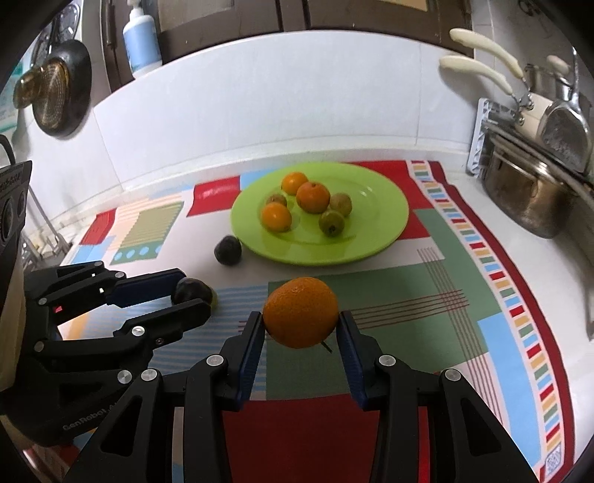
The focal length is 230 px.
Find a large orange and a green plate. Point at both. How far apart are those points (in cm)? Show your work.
Large orange: pixel (300, 312), depth: about 10.0 cm
Green plate: pixel (378, 219), depth: about 24.5 cm
Gap in the image plane: about 11.0 cm
Depth gap = 24.5 - 10.0 = 14.5 cm
Straight-line distance = sqrt(gap in the image plane^2 + depth gap^2) = sqrt(11.0^2 + 14.5^2) = 18.2 cm
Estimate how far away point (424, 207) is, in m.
0.275
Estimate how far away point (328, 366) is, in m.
0.152
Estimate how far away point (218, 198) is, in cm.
33.3
